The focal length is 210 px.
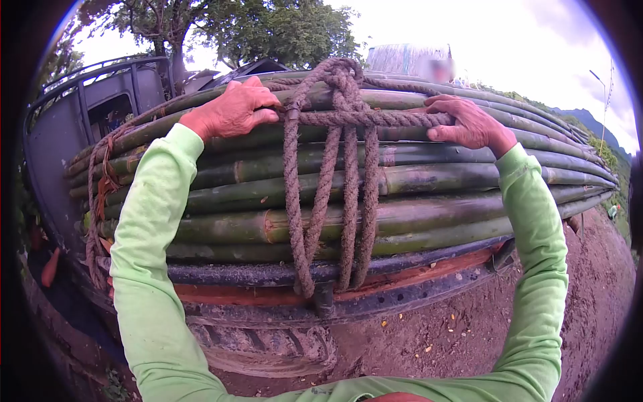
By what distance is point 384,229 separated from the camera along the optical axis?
1.011 ft

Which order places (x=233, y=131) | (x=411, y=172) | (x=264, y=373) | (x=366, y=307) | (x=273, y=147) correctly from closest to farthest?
1. (x=233, y=131)
2. (x=411, y=172)
3. (x=273, y=147)
4. (x=366, y=307)
5. (x=264, y=373)

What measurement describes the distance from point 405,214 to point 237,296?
1.610 feet

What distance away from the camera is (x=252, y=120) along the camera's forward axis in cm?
26.0

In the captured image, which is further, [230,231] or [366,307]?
[366,307]

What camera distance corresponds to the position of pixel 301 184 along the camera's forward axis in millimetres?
303

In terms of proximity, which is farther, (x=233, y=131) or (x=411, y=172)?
(x=411, y=172)

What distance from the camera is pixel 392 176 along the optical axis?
29.5 cm

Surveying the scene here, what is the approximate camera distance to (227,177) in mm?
348

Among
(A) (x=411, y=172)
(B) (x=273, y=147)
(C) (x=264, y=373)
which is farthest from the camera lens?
(C) (x=264, y=373)

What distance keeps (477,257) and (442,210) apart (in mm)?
436

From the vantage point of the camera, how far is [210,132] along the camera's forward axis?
227 mm

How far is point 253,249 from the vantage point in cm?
35.5

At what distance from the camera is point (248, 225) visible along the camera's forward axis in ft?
1.026

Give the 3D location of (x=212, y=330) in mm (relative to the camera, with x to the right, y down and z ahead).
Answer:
(-417, 467, 552)

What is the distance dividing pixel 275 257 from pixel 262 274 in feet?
0.138

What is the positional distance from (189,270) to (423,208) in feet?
1.530

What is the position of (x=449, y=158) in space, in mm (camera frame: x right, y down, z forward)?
(222, -79, 323)

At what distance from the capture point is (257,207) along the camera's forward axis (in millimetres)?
315

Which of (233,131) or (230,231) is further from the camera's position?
(230,231)

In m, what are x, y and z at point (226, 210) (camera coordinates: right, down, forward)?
(-0.171, 0.015, 0.320)

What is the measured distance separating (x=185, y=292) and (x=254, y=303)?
229 millimetres

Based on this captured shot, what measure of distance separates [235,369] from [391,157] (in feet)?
4.565
